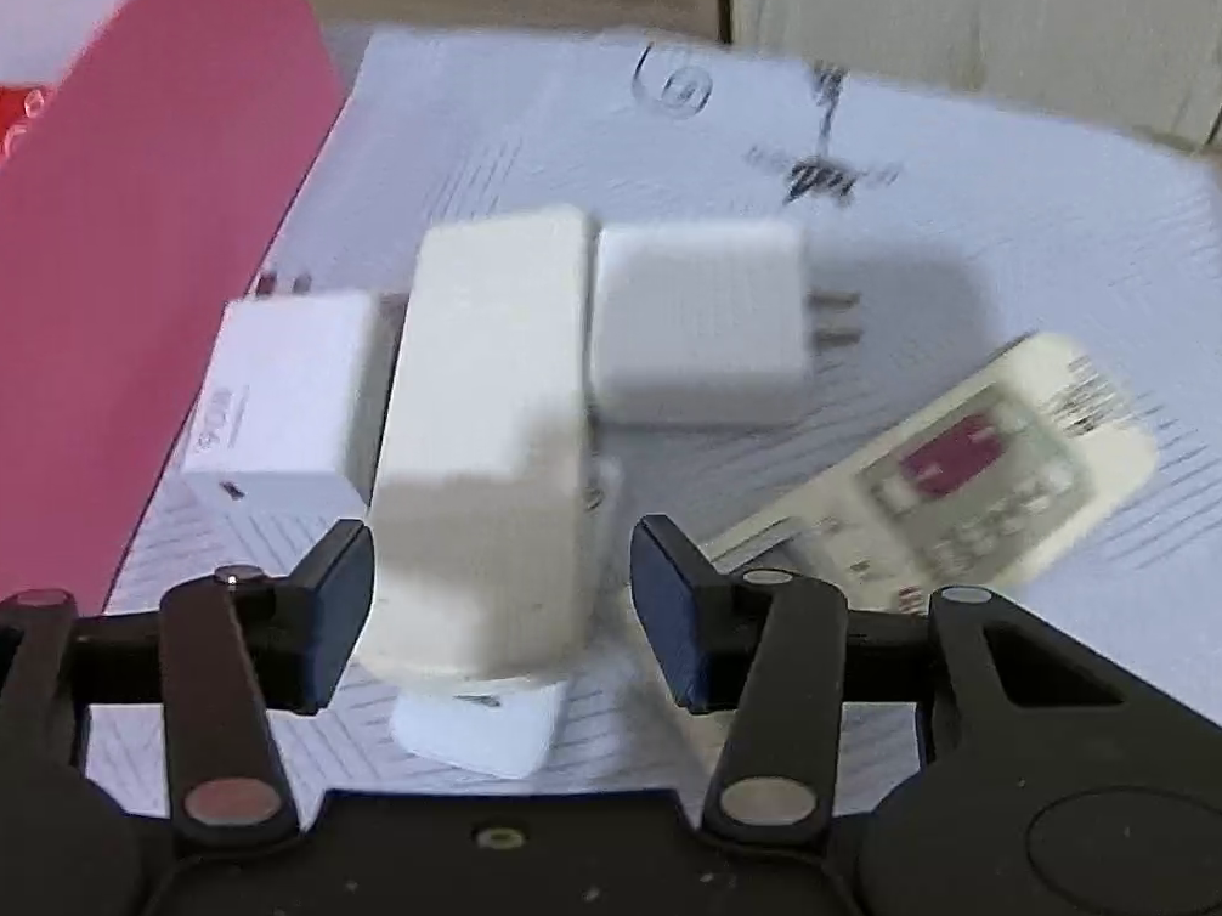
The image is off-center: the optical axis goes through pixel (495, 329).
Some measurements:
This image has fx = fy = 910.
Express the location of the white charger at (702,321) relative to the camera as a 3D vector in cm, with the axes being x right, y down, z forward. (5.1, -0.4, 21.9)
